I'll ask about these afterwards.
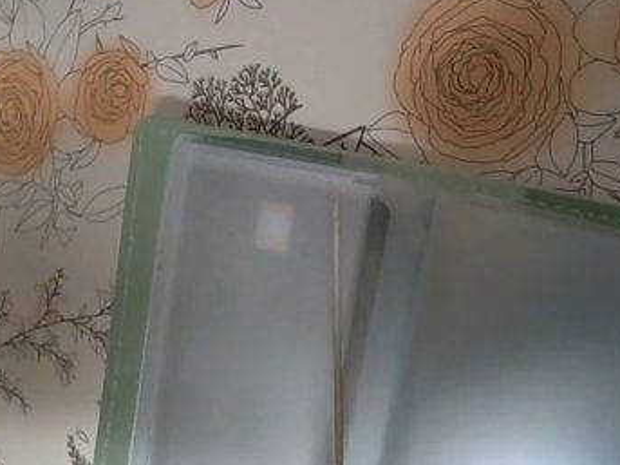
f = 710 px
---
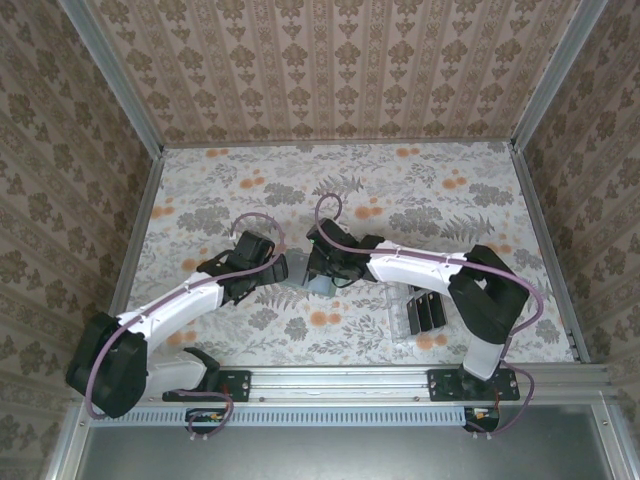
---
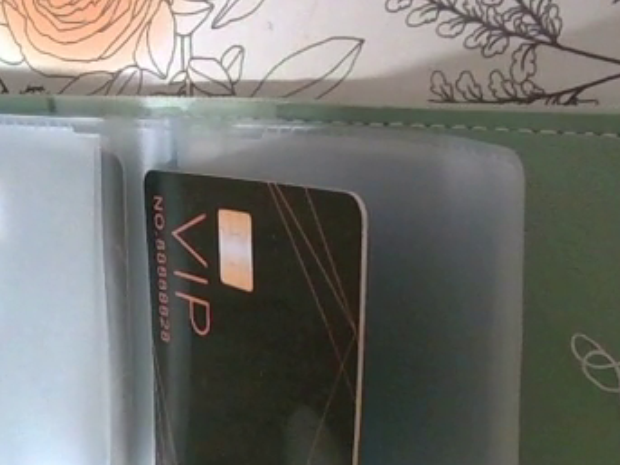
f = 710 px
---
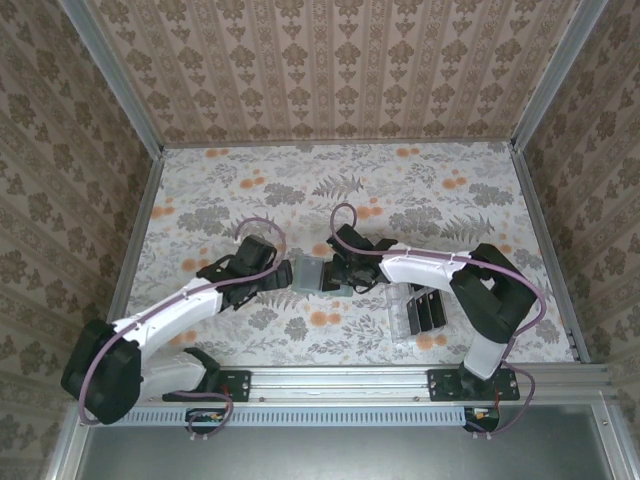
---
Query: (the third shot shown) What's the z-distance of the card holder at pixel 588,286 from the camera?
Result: Somewhere near 9.7 centimeters.
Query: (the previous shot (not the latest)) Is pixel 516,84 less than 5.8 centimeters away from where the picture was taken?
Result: No.
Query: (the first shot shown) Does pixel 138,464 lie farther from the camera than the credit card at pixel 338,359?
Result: Yes.
